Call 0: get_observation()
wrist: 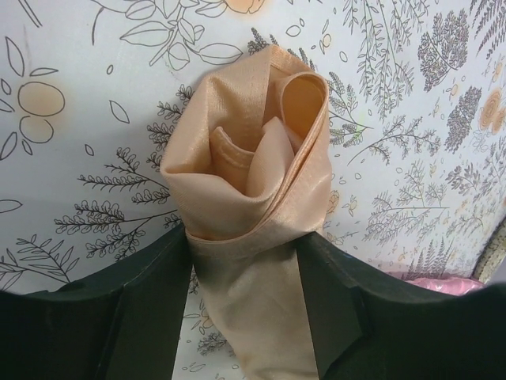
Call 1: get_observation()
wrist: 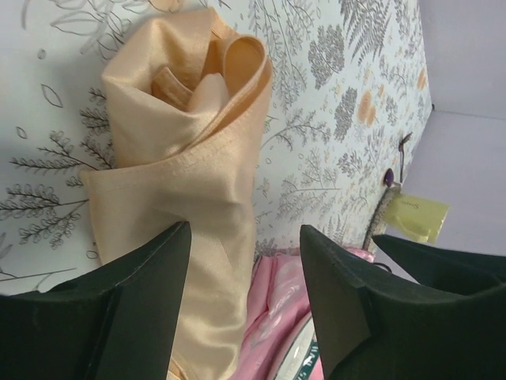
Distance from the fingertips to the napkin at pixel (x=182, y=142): 2 inches.
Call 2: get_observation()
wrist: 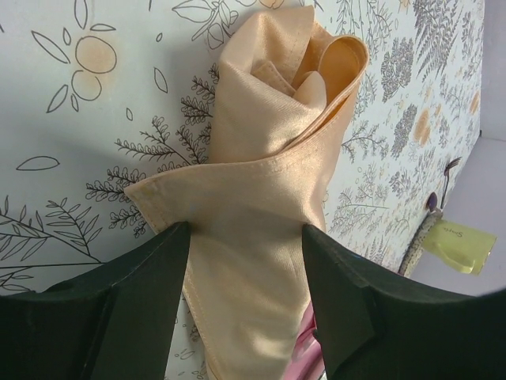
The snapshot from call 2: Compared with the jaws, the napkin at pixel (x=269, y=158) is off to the right.
